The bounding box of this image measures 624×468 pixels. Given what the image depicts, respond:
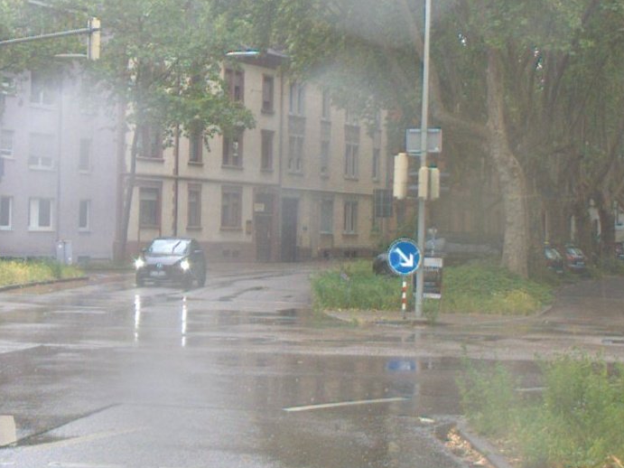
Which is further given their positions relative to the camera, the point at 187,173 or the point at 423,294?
the point at 187,173

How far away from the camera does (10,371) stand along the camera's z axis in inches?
1158

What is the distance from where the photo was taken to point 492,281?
35.6 meters

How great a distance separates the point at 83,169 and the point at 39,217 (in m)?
4.06

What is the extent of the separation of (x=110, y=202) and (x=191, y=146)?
7.90m

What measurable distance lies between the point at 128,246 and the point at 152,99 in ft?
38.3

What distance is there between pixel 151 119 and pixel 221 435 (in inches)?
2130

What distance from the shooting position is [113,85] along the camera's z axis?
6594 centimetres

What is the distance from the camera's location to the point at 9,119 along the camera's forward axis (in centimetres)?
6499

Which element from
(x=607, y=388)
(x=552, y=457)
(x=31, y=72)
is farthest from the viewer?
(x=31, y=72)

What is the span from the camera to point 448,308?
105 ft

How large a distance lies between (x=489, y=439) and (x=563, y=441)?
31.2 inches

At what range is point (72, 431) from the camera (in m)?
10.5

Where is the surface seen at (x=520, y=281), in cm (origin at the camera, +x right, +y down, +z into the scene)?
(509, 111, 3604)

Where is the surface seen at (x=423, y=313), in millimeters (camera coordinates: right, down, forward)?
(2257, 1530, 29948)

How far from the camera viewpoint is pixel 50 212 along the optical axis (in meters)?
68.0

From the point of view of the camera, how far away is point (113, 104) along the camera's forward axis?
64013mm

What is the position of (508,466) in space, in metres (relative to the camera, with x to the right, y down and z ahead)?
(1.29, 1.46, 9.70)

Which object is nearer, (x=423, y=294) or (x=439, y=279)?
(x=423, y=294)

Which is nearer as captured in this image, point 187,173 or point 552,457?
point 552,457

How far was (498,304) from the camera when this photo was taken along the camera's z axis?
3227 cm

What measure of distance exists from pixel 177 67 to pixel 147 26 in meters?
4.76

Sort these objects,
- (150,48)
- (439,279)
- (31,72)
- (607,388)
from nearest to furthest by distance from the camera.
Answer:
(607,388) < (439,279) < (31,72) < (150,48)
